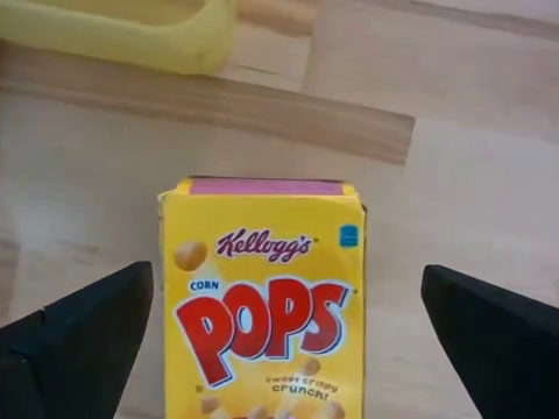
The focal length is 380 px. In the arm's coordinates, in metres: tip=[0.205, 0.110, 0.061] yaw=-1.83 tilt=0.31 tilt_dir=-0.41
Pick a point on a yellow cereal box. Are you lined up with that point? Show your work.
Yellow cereal box: pixel (261, 313)
Going straight down, the gripper lands at: (280, 263)
Error right in the image: about -0.007 m
Error up in the image: about -0.017 m
Image right, in the arm's axes = (cos(yaw), sin(yaw)) = (cos(-1.83), sin(-1.83)) = (-0.256, -0.967)
Image up, in the arm's axes = (-sin(yaw), cos(yaw)) = (0.967, -0.256)
Move = error right * image right + error up * image up = -0.007 * (-0.256, -0.967) + (-0.017) * (0.967, -0.256) = (-0.015, 0.011) m
Target = tip + move = (0.205, 0.110) + (-0.015, 0.011) = (0.190, 0.121) m
Length of the move = sqrt((-0.015)^2 + 0.011^2) = 0.019 m
Lined up (within 0.02 m)? 0.019 < 0.02, so yes
